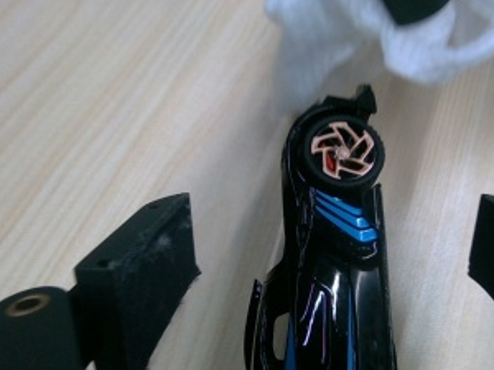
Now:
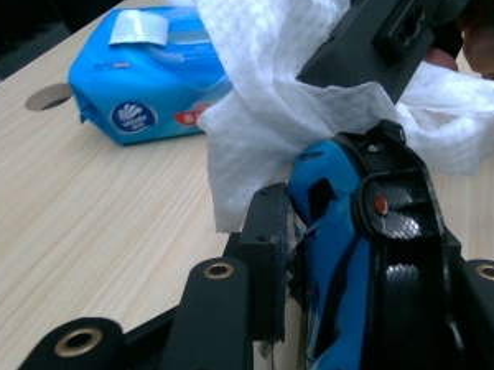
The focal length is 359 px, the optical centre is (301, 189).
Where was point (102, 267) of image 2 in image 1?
[76, 117]
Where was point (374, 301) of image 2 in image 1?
on the gripper
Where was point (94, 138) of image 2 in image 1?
out of view
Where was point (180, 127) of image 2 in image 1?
out of view
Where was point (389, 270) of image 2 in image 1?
moved
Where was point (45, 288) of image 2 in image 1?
[0, 140]
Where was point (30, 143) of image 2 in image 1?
out of view
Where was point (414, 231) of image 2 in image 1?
moved
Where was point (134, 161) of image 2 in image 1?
out of view
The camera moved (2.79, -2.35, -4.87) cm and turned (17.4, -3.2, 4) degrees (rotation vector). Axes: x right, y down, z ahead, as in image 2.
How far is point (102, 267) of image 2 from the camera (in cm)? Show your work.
Match in image 1: (76, 117)
Lens distortion: small
With the camera's turn undone = (76, 117) rotated by (-17.4, 3.2, -4) degrees = (104, 242)
Parallax in y = 242 - 267 = -25 px
Pixels from centre = 242 - 189 = 53 px
Depth = (focal length × move down - pixels from centre × move ahead) / parallax = (359 × (-2.35) - 53 × (-4.87)) / (-25) = (-843.65 - (-258.11)) / (-25) = -585.54 / (-25) = 23.4 cm
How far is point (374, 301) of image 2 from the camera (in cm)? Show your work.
Match in image 1: it moves with the camera, so can't triangulate
Estimated depth ≈ 6.4 cm
